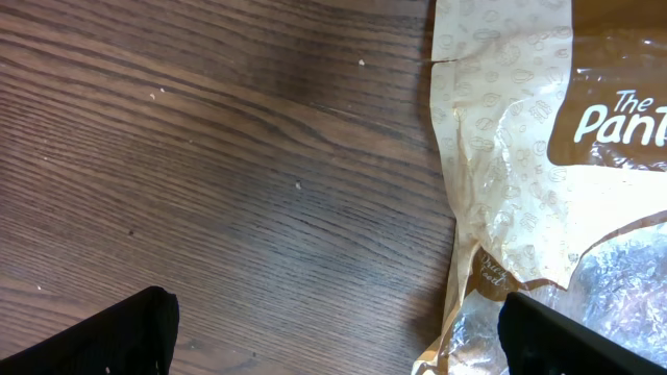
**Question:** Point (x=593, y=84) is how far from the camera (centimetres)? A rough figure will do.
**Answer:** Approximately 11 cm.

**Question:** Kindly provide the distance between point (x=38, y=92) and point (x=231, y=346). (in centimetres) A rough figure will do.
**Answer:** ~17 cm

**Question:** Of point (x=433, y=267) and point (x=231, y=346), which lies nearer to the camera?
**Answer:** Closer: point (x=433, y=267)

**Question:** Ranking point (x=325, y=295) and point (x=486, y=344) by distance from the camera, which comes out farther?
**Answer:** The farther one is point (x=325, y=295).

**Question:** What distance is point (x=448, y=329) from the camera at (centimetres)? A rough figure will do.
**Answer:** The camera is 16 cm from point (x=448, y=329).

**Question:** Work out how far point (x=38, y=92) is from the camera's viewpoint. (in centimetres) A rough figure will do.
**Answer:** That's 17 cm.

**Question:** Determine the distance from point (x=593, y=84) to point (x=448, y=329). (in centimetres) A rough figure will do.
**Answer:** It's about 12 cm.

